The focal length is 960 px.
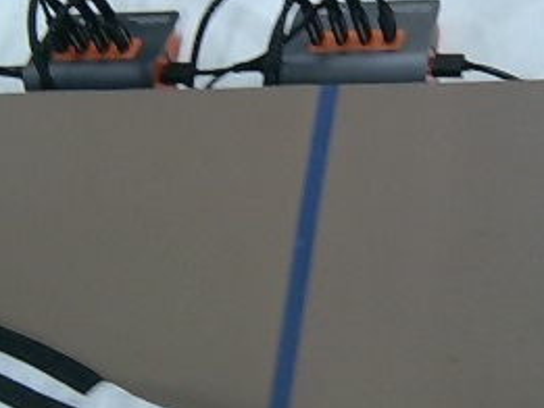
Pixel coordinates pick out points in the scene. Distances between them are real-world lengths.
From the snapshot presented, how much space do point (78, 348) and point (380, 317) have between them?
0.149 m

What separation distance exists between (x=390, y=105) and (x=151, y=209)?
0.130m

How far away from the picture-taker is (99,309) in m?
0.478

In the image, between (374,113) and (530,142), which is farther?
(374,113)

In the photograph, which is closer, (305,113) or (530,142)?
(530,142)

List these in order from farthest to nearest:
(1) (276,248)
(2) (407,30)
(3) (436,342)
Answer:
(2) (407,30), (1) (276,248), (3) (436,342)

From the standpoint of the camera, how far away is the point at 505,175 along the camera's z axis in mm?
433

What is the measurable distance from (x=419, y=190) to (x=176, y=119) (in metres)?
0.138

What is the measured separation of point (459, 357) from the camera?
405 millimetres

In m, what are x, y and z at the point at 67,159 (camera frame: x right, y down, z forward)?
(-0.105, -0.023, 0.523)

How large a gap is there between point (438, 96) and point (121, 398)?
205mm

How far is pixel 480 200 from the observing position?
1.418ft

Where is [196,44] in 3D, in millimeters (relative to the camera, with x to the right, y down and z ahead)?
(-44, -96, 603)

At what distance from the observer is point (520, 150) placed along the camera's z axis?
17.15 inches

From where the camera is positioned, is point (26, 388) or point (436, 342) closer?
point (436, 342)

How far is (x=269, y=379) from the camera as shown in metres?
0.432

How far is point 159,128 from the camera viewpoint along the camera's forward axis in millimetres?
510

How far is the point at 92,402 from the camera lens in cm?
45.5

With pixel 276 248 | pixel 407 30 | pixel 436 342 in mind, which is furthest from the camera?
pixel 407 30

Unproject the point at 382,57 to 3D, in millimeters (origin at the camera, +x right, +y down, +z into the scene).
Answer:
(65, -86, 569)

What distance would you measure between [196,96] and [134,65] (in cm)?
13.0

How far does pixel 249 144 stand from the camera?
1.600ft

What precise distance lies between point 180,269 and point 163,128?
0.081 metres
